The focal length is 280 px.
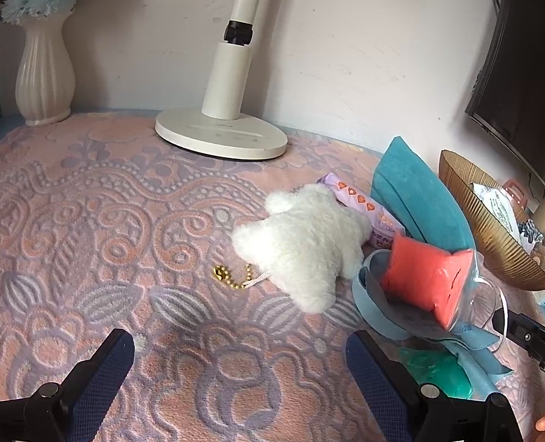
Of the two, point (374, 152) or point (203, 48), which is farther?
point (374, 152)

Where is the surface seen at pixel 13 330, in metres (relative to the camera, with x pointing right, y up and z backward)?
(-0.135, -0.054, -0.090)

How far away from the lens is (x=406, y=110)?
442 millimetres

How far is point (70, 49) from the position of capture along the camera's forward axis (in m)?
0.274

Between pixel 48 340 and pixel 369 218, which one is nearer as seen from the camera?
pixel 48 340

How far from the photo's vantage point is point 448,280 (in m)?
0.150

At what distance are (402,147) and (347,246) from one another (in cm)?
9.1

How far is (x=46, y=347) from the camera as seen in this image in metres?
0.094

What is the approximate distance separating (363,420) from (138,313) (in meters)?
0.136

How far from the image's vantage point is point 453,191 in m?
0.288

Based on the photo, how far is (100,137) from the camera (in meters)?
0.247

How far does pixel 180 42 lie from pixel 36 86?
0.677 ft

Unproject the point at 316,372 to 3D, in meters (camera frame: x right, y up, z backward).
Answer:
(0.026, -0.081, -0.134)

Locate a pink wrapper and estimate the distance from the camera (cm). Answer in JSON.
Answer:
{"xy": [367, 209], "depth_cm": 20.9}

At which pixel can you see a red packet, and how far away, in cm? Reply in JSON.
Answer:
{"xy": [426, 276], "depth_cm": 15.8}

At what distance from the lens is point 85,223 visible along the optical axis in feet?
0.529

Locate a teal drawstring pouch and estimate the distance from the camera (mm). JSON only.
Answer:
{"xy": [417, 196], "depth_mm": 191}

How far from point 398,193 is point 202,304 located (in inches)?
6.54

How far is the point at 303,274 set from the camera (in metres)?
0.159

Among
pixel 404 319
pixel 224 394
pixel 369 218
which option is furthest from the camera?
pixel 369 218

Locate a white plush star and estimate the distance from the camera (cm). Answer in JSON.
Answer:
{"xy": [304, 242], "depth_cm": 16.7}
